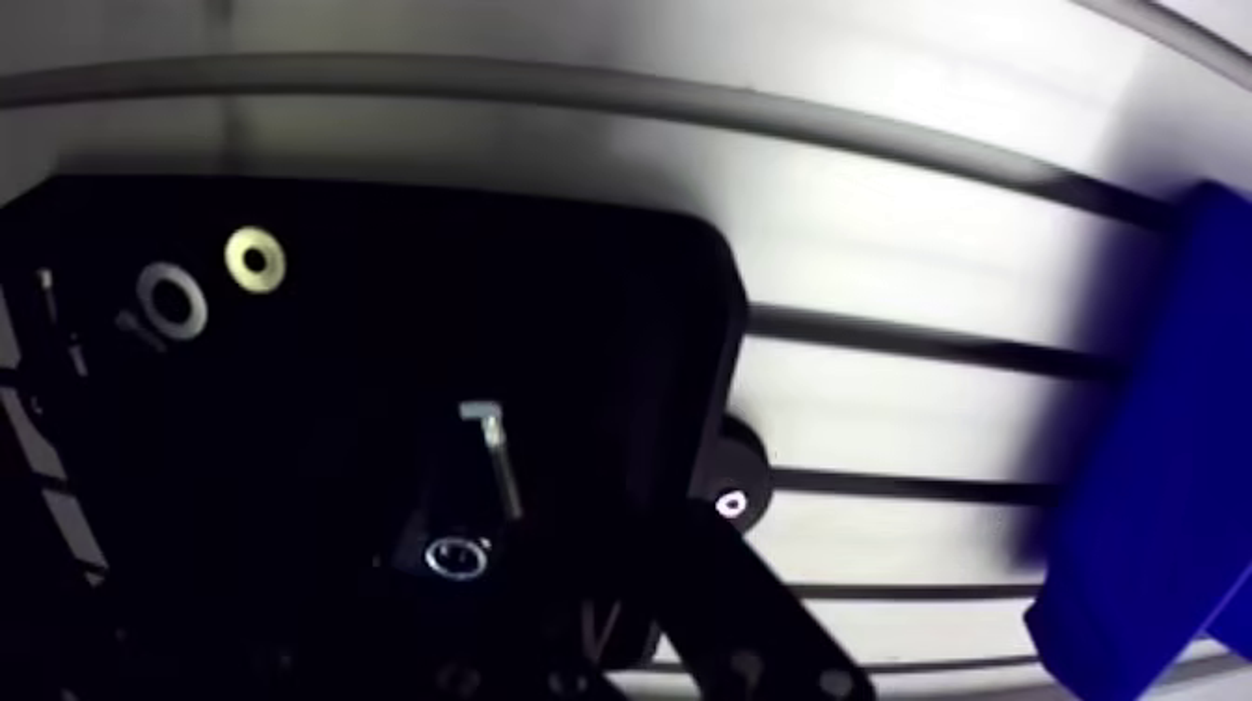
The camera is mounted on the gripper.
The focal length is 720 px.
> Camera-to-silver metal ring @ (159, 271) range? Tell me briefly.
Roughly 6.1 in.
